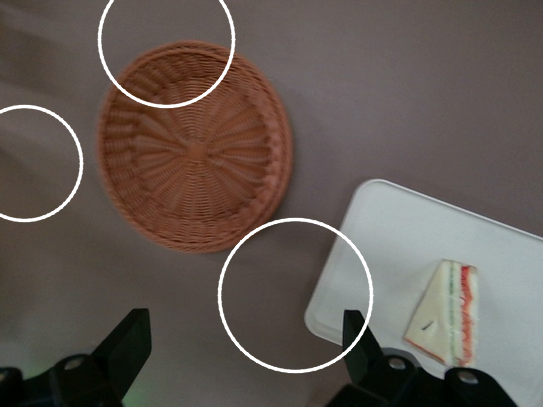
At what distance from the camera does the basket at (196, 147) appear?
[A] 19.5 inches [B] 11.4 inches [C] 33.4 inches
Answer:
A
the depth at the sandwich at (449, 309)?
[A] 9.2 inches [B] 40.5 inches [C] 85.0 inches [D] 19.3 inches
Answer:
D
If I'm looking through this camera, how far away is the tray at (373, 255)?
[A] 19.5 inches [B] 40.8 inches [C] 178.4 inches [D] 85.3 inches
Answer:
A
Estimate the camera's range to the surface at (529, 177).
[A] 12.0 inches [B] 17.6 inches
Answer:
B
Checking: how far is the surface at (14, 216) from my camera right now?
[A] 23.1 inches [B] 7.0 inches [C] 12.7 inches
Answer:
A
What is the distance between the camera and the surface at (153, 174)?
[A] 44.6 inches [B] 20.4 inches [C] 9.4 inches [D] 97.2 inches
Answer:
B
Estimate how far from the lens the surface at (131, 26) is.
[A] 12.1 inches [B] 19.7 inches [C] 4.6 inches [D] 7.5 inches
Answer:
B
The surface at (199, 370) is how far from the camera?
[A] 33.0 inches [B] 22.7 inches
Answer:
B
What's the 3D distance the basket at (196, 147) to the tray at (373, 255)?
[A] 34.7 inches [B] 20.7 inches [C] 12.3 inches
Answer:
C
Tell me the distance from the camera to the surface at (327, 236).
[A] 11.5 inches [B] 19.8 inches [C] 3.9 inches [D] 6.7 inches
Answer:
B
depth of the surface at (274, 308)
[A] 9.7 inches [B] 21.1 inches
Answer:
B
